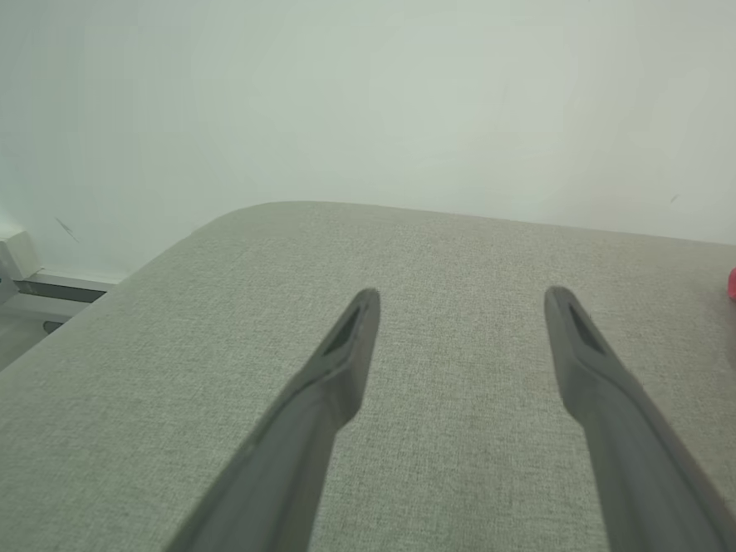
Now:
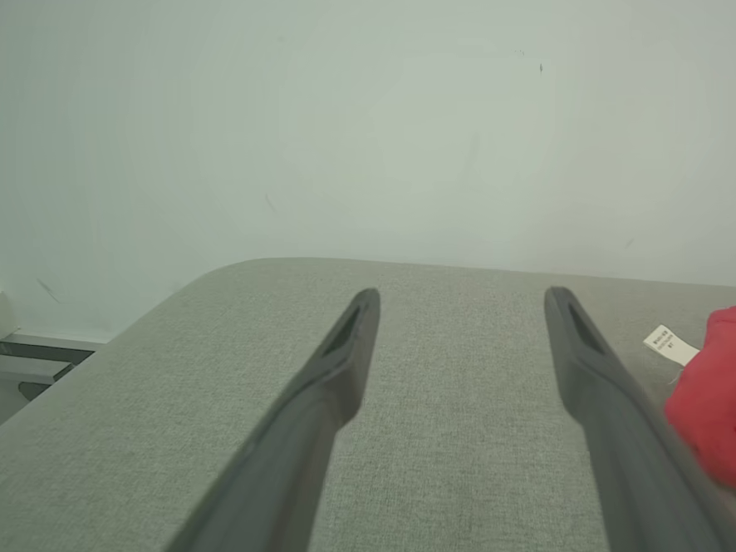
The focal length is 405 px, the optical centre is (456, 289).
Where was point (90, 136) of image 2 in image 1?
[100, 65]
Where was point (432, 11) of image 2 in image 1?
out of view
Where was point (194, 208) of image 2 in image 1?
[210, 146]
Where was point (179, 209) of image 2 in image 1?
[194, 147]
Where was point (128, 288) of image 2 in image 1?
[145, 230]
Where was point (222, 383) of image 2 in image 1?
[236, 329]
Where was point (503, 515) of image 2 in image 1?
[547, 490]
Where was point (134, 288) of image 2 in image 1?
[151, 229]
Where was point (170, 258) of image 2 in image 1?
[187, 199]
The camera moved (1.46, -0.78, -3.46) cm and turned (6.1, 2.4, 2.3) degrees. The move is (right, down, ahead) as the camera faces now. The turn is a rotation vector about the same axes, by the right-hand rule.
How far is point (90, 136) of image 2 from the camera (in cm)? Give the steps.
Same point in image 1: (100, 65)
Lens distortion: too large to triangulate
Depth ≈ 61.9 cm
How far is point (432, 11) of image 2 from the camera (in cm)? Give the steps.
Same point in image 1: out of view, so can't triangulate
Depth ≈ 54.2 cm
